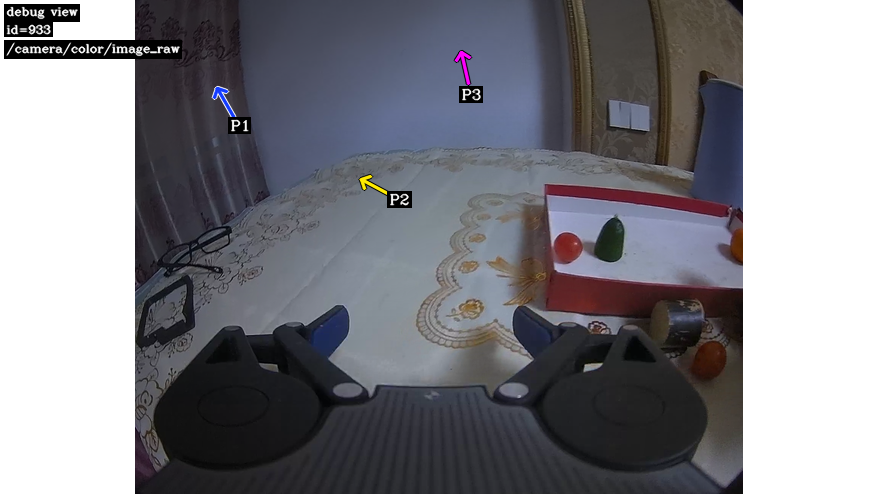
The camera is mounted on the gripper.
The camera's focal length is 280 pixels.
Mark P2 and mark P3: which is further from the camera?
mark P3
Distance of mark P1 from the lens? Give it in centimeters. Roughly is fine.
Somewhere near 75 cm.
